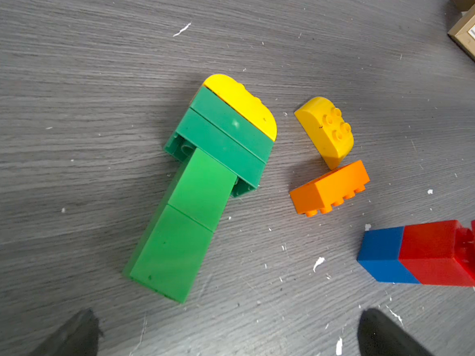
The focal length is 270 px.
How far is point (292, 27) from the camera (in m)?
0.295
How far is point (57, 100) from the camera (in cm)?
16.6
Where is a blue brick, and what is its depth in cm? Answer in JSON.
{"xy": [380, 250], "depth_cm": 23.3}
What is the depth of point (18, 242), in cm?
13.9
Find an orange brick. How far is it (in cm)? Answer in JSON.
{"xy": [326, 192], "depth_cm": 20.5}
